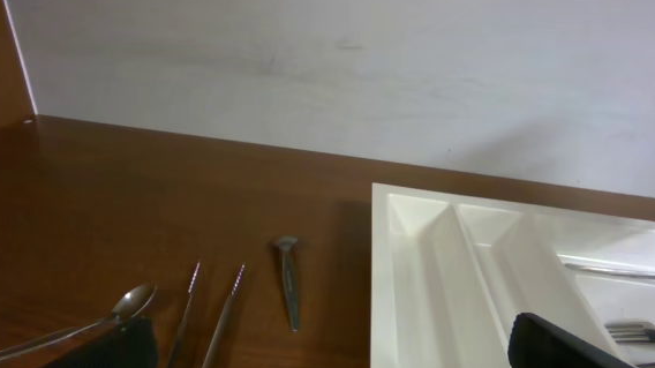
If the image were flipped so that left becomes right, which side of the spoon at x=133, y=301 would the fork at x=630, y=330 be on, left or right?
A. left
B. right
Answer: A
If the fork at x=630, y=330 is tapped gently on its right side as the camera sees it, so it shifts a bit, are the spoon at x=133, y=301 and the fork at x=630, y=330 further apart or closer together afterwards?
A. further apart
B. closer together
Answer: B
